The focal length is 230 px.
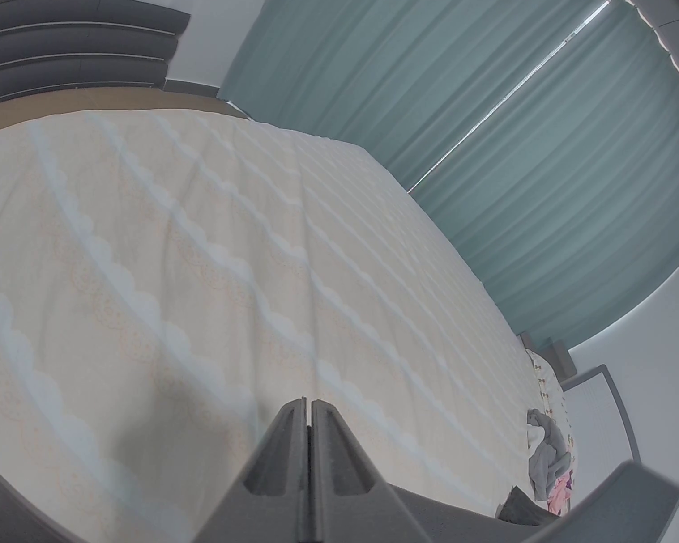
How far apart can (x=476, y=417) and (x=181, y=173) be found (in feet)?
1.745

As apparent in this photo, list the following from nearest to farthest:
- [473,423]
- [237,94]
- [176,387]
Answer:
[176,387] → [473,423] → [237,94]

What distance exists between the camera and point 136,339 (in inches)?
3.91

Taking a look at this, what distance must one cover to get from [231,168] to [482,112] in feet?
4.707

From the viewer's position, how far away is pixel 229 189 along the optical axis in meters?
0.235

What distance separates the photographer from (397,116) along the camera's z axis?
1231 millimetres

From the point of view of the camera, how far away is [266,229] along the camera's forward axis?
0.235 meters

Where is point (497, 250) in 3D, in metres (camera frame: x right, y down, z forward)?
(0.981, -0.138, 1.313)

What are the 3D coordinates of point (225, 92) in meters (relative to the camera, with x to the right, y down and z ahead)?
(-0.885, -1.506, 1.504)

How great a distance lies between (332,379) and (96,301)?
7.02 inches

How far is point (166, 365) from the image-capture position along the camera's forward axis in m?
0.104

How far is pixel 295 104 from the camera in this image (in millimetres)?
1407

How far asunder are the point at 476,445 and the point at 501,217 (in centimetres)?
135.0

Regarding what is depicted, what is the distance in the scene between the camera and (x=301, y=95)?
1359 millimetres

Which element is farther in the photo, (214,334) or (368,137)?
(368,137)

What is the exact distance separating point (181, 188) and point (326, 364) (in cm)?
21.6

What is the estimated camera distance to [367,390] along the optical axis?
196mm

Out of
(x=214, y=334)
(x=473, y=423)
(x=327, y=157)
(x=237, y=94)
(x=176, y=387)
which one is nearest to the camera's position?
(x=176, y=387)

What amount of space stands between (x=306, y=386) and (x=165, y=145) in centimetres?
29.6

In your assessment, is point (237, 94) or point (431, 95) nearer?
point (431, 95)

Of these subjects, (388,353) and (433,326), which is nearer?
(388,353)

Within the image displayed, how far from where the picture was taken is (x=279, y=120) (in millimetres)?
1499

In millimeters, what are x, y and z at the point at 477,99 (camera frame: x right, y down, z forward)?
(784, -944, 1031)
